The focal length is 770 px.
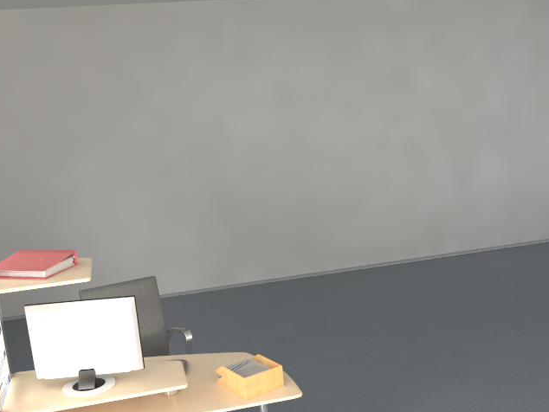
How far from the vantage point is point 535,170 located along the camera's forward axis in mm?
8946

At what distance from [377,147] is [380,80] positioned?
0.72 m

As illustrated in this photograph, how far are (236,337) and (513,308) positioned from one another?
8.32 feet

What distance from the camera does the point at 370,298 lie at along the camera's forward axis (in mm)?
7573

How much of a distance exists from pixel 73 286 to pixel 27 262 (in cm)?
451

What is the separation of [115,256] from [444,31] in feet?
14.1

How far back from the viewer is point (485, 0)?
8.47m

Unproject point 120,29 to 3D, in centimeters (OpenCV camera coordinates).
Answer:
(-149, -171, 775)

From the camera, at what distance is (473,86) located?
861 cm

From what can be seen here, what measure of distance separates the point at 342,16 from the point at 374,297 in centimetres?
297

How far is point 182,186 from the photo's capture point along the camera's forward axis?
8114 mm

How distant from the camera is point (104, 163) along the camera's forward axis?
7.92 meters

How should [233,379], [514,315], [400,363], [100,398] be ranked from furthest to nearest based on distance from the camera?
[514,315]
[400,363]
[233,379]
[100,398]

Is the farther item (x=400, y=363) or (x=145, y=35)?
(x=145, y=35)

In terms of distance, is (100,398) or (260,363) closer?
(100,398)

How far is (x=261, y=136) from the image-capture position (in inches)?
323

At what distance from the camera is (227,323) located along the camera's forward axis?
723cm

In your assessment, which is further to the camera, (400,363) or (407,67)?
(407,67)

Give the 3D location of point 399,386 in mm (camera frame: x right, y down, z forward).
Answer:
(907, 1312, 5471)

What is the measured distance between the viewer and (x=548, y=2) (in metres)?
8.63

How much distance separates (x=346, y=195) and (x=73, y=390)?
5.22 m

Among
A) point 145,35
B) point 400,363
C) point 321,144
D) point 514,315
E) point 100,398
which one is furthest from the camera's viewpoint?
point 321,144

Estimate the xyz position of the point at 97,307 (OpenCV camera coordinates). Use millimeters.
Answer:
(-838, 485, 3708)
